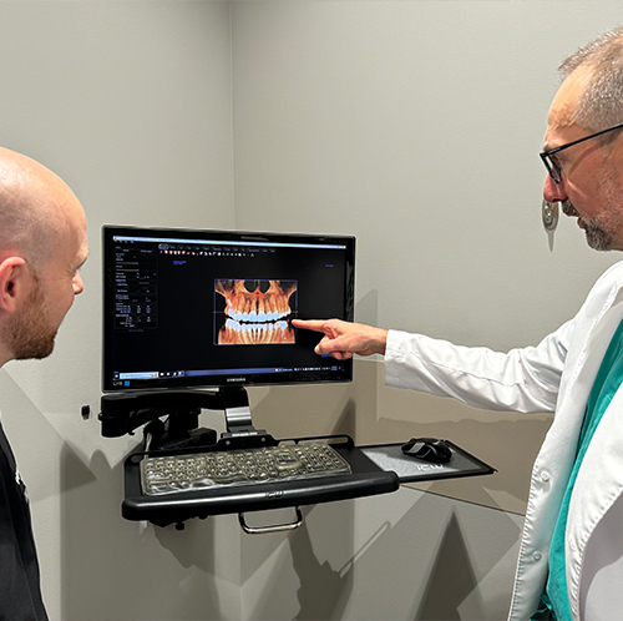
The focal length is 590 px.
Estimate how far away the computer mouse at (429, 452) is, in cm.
143.7
